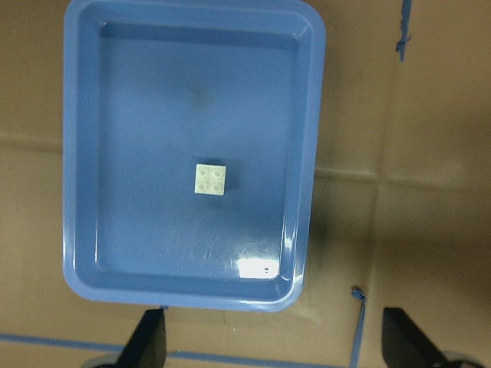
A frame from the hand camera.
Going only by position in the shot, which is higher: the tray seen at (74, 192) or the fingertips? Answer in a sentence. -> In the shot, the tray seen at (74, 192) appears higher than the fingertips.
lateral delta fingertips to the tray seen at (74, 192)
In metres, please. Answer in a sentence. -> To line the gripper up with the tray seen at (74, 192), it needs to move 0.201 m left.
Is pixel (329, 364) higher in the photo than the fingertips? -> No.
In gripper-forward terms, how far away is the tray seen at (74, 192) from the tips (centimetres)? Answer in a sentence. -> In the pointing direction, the distance still to close between the jaws and the tray seen at (74, 192) is 22.9 cm.
